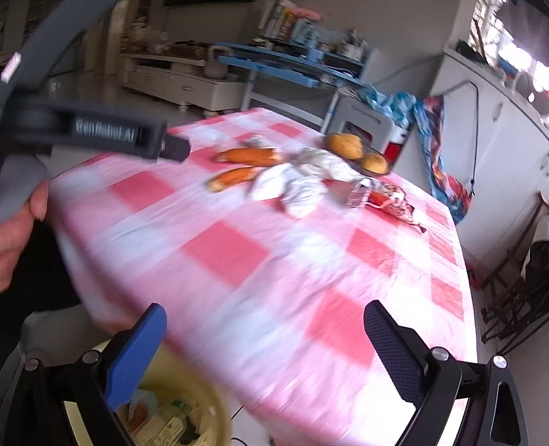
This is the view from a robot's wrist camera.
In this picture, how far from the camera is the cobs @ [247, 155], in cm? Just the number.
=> 30.6
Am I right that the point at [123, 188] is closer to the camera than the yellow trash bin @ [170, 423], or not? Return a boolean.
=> true
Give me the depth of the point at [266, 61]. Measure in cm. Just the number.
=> 105.2
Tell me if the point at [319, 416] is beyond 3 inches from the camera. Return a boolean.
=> true
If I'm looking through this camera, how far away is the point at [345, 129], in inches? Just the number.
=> 49.6
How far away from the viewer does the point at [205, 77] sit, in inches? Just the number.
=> 56.5
